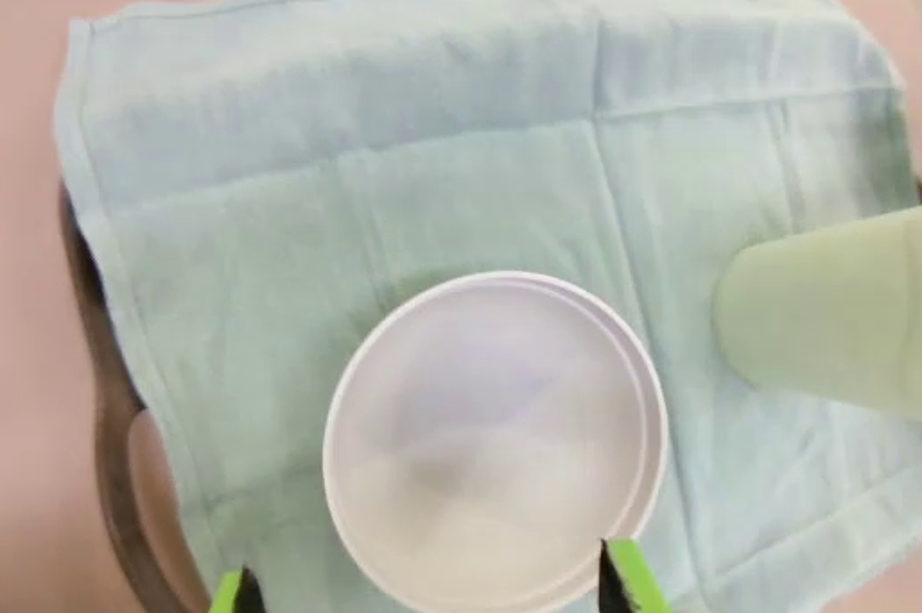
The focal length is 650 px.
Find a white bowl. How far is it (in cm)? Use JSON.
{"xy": [497, 423], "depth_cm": 24.1}
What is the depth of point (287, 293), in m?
0.223
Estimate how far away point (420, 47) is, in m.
0.217
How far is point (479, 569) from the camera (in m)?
0.216
